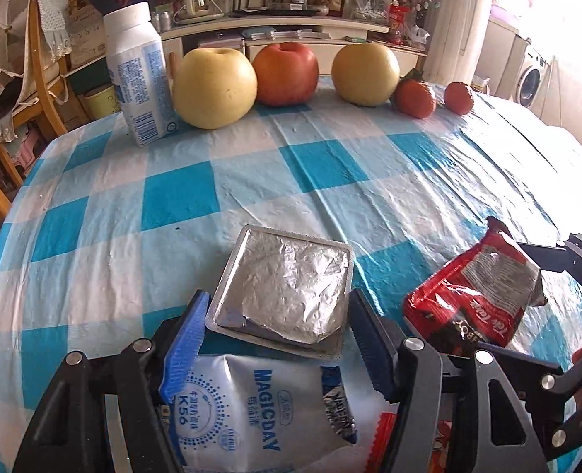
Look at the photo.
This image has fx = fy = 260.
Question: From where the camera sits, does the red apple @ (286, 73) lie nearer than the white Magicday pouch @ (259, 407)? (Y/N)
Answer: N

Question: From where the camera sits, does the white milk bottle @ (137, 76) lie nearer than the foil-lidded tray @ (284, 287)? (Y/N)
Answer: N

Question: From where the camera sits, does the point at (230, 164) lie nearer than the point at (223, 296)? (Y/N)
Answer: N

